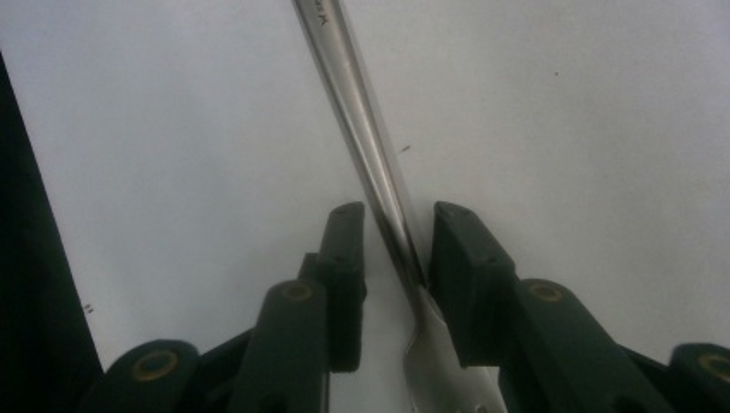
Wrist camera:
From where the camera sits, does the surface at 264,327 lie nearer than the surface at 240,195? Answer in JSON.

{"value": true}

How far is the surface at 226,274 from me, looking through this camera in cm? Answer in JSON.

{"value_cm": 11.4}

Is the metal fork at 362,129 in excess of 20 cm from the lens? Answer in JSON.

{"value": false}

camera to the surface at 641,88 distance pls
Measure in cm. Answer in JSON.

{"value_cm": 11.1}

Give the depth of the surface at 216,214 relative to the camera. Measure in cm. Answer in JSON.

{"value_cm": 11.6}

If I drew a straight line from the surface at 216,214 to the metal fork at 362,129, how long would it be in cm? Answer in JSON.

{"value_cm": 5.2}

